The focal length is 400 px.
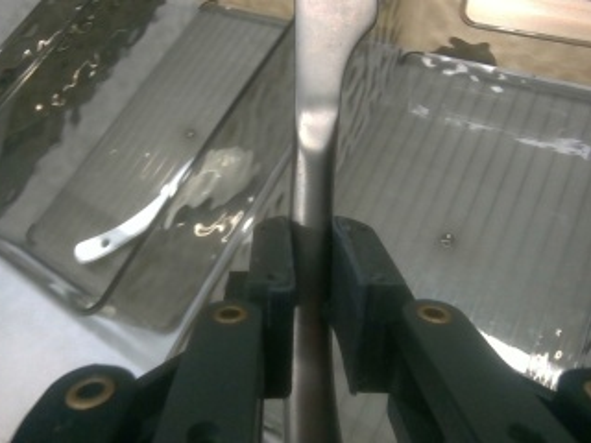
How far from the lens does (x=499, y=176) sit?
24.1 cm

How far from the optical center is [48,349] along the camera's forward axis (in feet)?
0.821

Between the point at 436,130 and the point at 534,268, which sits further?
the point at 436,130

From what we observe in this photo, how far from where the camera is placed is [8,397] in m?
0.243

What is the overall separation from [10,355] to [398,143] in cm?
29.0

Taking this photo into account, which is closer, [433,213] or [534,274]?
[534,274]

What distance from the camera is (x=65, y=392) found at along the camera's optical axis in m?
0.053

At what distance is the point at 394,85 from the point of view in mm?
279

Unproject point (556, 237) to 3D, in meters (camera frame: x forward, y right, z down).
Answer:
(0.221, 0.140, 0.008)

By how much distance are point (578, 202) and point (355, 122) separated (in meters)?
0.130

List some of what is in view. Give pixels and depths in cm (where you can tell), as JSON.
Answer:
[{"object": "metal knife", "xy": [318, 102], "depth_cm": 8.5}, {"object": "white spoon", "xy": [137, 226]}]

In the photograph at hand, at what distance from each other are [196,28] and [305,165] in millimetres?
309

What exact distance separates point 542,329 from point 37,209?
338mm

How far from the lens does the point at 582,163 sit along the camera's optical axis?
0.772 feet

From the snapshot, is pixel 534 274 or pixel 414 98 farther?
pixel 414 98

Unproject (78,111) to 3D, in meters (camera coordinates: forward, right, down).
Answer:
(0.295, -0.165, -0.083)

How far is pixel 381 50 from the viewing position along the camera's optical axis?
24.9 centimetres

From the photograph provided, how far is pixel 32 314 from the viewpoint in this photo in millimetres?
263
